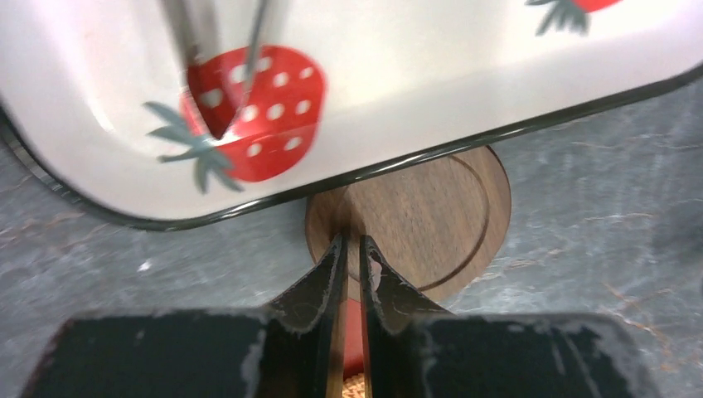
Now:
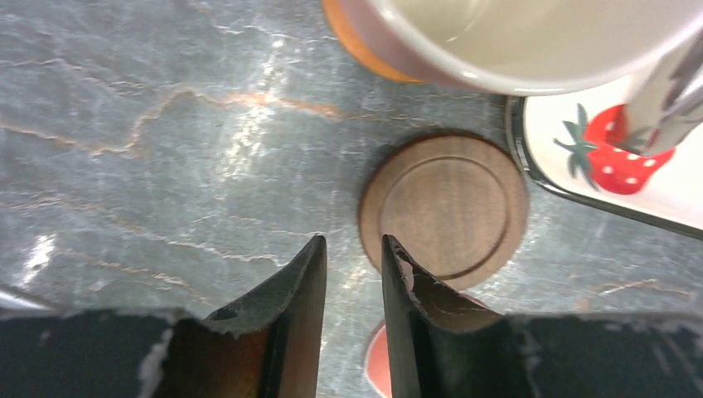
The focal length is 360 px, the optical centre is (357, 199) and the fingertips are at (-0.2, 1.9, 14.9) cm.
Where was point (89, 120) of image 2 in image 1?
out of view
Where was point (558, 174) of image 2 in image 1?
[177, 205]
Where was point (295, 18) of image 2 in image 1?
out of view
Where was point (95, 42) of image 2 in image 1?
out of view
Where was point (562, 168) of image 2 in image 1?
[186, 189]
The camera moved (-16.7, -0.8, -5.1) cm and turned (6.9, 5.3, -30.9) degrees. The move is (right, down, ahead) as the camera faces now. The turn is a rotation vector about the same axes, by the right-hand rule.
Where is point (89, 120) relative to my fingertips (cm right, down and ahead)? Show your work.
In image 1: out of view, so can't triangulate
Depth by eye ≈ 16.8 cm
Right of the camera ≈ -12.7 cm
Down from the camera ≈ -3.8 cm
From the fingertips = (right, down, depth) - fingertips = (-12.7, -3.8, 16.8) - (-0.2, 1.9, 14.9) = (-12.5, -5.7, 1.9) cm
Between the fingers? no
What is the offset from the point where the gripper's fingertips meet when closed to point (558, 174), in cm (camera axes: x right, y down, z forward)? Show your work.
In image 1: (177, 205)
Lens distortion: small
Without the rotation = (177, 205) rotated by (-6.9, -5.3, 30.9) degrees = (149, 141)
Disparity in x = 149 - 558 = -409 px
Pixels from centre = 149 - 357 = -208 px
Depth = (focal length * move right - pixels from centre * move ahead) / disparity = (360 * (-16.7) - (-208) * (-5.1)) / (-409) = (-6012 - 1060.8) / (-409) = -7072.8 / (-409) = 17.3 cm
Right of the camera = (x - centre x) * depth / focal length = (558 - 357) * 17.3 / 360 = 9.7 cm
Down from the camera = (y - centre y) * depth / focal length = (174 - 199) * 17.3 / 360 = -1.2 cm
From the fingertips = (right, down, depth) - fingertips = (9.7, -1.2, 17.3) - (-0.2, 1.9, 14.9) = (9.9, -3.1, 2.4) cm
Between the fingers? no
